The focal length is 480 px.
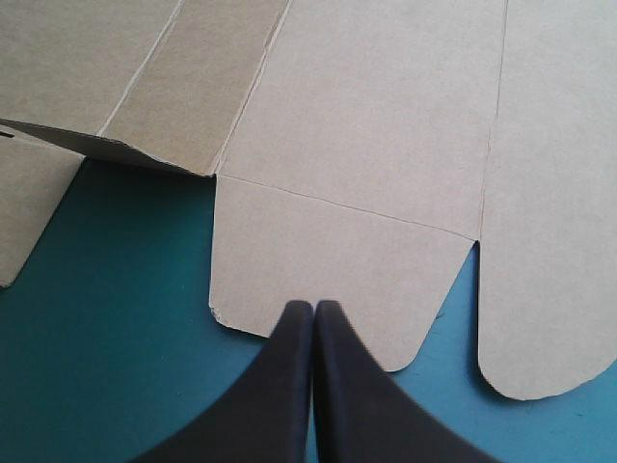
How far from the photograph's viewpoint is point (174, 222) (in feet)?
1.035

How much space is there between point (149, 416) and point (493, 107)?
0.309 meters

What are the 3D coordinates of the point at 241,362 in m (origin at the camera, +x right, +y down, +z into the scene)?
(-0.038, 0.088, 0.274)

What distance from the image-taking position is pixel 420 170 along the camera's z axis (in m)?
0.327

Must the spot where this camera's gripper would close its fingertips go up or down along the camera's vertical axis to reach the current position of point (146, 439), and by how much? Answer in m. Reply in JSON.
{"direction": "down", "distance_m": 0.091}

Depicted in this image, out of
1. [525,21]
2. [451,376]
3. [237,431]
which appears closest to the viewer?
[237,431]

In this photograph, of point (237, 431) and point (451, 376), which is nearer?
point (237, 431)

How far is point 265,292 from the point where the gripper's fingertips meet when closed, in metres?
0.168

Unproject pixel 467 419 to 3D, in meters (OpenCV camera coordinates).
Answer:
(0.086, 0.114, 0.260)

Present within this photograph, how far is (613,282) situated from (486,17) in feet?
0.773

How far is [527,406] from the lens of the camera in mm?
264

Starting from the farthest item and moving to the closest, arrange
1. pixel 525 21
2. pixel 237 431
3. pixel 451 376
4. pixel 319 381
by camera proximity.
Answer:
pixel 525 21 > pixel 451 376 > pixel 319 381 > pixel 237 431

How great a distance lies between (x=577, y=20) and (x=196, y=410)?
1.367 feet

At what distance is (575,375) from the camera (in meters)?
0.267

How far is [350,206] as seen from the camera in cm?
31.3

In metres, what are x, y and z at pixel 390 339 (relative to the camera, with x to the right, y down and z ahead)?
(0.048, 0.075, 0.275)

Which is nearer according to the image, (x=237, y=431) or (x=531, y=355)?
(x=237, y=431)

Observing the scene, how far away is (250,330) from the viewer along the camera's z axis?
0.914 feet

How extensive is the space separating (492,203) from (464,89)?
0.101 metres

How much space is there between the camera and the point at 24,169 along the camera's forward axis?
1.105 feet

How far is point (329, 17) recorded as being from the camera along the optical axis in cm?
39.9

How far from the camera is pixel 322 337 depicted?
0.098 meters

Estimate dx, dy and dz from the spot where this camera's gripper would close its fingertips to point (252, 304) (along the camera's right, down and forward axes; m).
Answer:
(-0.034, 0.025, 0.162)

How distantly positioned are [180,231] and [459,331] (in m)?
0.184

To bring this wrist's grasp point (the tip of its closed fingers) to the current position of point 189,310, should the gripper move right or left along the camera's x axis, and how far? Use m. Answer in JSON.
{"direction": "left", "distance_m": 0.072}

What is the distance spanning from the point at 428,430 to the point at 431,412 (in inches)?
8.51

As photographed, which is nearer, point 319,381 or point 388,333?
point 319,381
